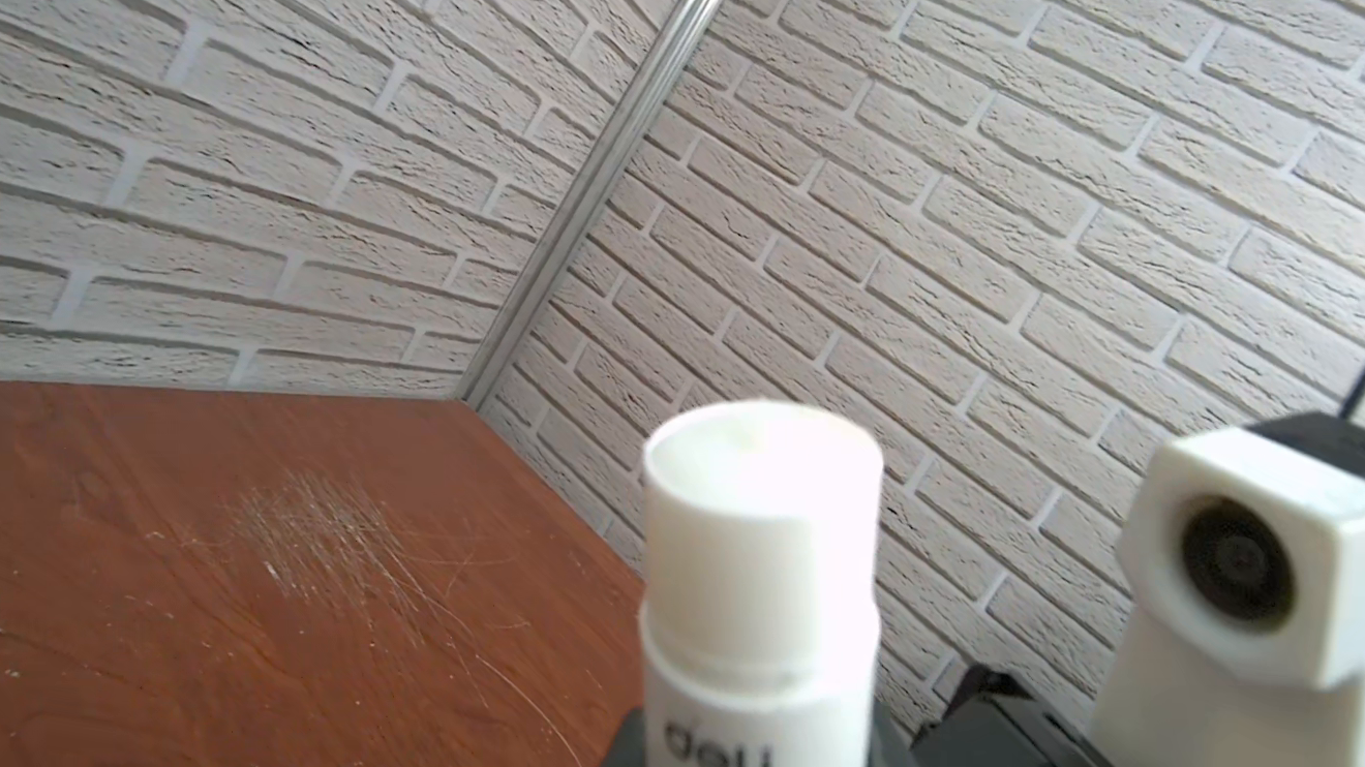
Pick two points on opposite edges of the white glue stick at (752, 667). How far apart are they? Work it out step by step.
Physical size ≈ 2.3 cm
Edges: (646, 666), (874, 669)
Size in the image = √((874 - 646)² + (669 - 666)²) = 228 px
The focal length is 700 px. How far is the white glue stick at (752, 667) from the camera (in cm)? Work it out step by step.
Distance = focal length · physical size / size in the image = 700 · 2.3 / 228 = 7.1 cm
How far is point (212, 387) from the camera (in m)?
0.632
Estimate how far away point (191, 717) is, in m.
0.360
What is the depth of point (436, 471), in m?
0.691
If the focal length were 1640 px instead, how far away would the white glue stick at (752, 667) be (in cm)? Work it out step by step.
Distance = focal length · physical size / size in the image = 1640 · 2.3 / 228 = 16.5 cm
